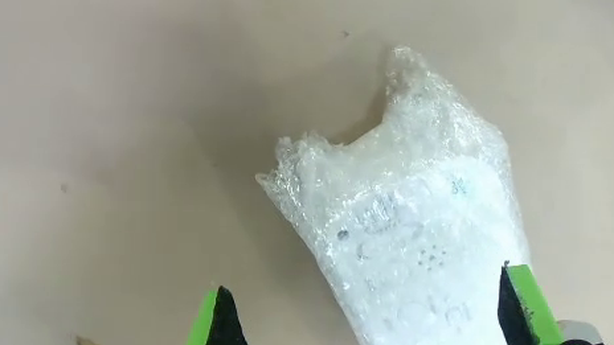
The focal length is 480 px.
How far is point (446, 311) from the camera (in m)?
0.18
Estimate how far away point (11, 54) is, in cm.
17.8
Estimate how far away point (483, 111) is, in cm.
21.6
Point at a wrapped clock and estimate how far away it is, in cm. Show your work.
Position in the image: (413, 241)
Edges: (333, 291), (513, 188)
Size in the image = √((513 - 333)² + (291 - 188)²) = 207 px
Actual size ≈ 7.9 cm
Distance = focal length × actual size / size in the image = 480 × 7.9 / 207 = 18.3 cm
